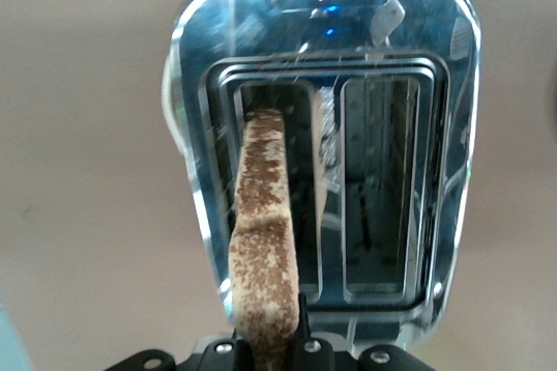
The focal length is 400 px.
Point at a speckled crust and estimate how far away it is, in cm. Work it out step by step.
Pixel: (267, 233)
Edges: (229, 262), (296, 256)
Size in the image = √((296 - 229)² + (262 - 256)²) = 67 px
Real size ≈ 2.1 cm
Distance from the camera = focal length × real size / size in the image = 400 × 2.1 / 67 = 12.5 cm
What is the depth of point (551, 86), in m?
0.364
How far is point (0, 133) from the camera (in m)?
0.420
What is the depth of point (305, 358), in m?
0.111
